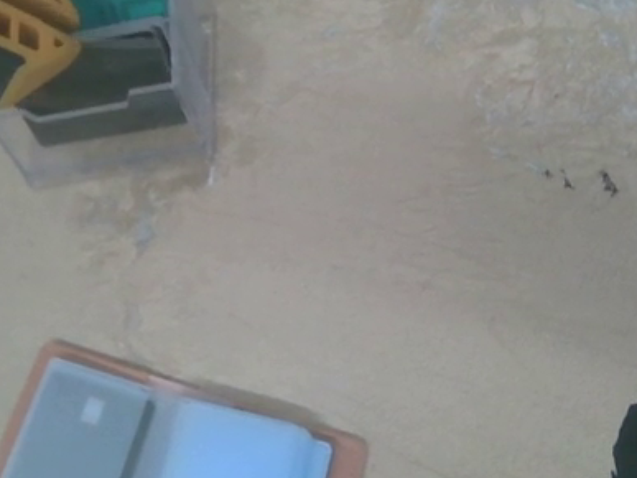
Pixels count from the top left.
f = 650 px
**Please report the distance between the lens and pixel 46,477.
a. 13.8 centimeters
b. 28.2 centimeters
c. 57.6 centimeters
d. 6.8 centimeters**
b

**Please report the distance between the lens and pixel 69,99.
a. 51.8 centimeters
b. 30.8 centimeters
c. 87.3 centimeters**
b

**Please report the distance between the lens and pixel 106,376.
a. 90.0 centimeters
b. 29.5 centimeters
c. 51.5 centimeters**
b

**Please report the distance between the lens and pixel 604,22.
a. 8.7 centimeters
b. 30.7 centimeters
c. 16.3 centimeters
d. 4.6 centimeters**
b

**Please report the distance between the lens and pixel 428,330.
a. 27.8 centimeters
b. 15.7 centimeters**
a

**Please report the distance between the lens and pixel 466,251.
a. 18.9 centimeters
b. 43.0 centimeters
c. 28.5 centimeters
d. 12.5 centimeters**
c

